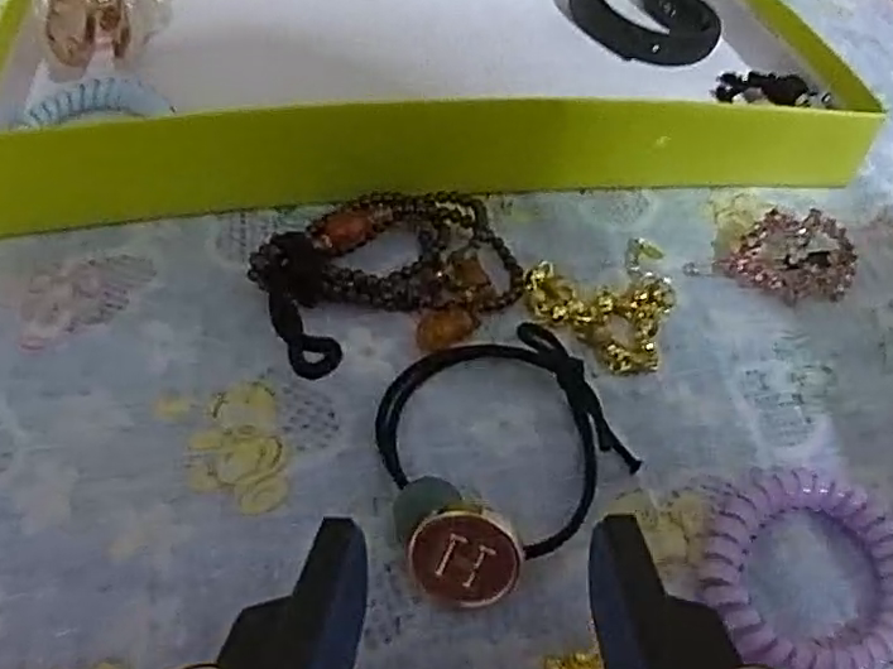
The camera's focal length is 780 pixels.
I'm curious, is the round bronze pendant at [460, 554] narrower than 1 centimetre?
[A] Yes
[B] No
[B] No

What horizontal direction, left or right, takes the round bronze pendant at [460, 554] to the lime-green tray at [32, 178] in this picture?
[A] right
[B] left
[B] left

